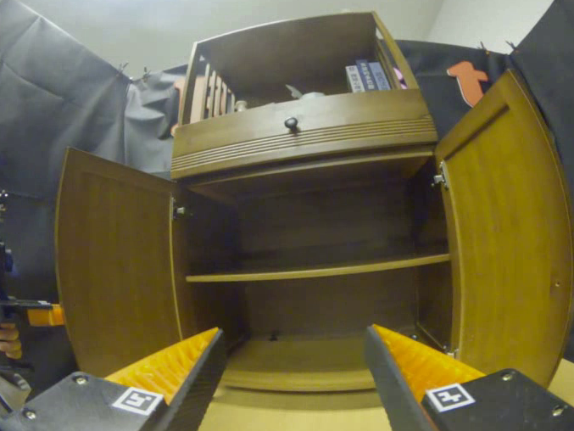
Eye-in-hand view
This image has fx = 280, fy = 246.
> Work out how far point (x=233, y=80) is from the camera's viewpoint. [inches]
33.8 in
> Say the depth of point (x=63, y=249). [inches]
10.5 in
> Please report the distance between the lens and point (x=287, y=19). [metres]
0.596 m
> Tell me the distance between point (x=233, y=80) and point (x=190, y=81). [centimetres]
30.0 cm
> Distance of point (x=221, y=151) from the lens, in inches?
20.1 in
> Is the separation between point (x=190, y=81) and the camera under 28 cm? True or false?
False
